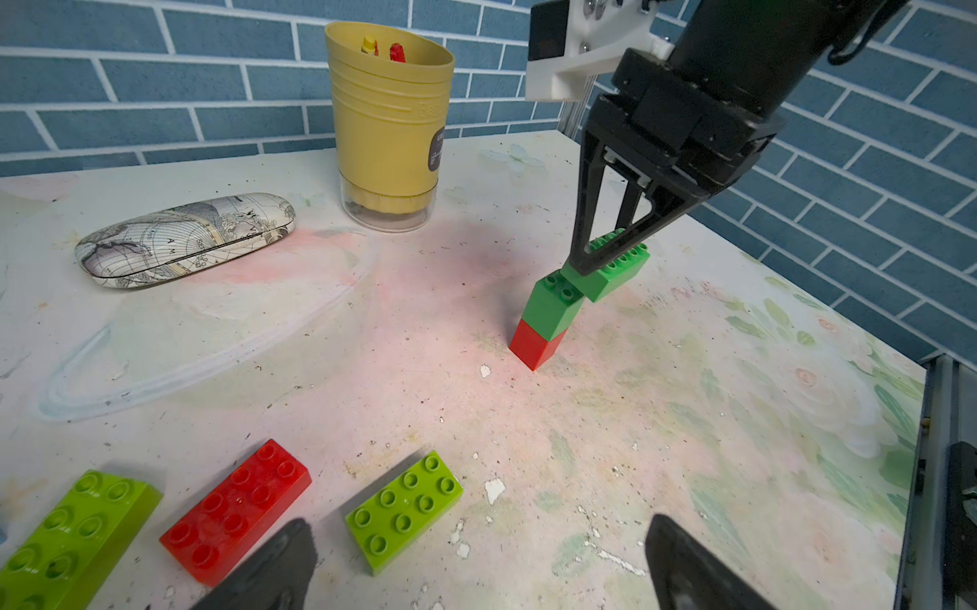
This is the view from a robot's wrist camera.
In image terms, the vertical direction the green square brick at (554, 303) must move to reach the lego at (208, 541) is down.
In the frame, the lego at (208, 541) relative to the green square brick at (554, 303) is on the left.
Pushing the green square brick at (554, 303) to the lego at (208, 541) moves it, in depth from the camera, closer
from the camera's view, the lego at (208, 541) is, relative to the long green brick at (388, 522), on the left.
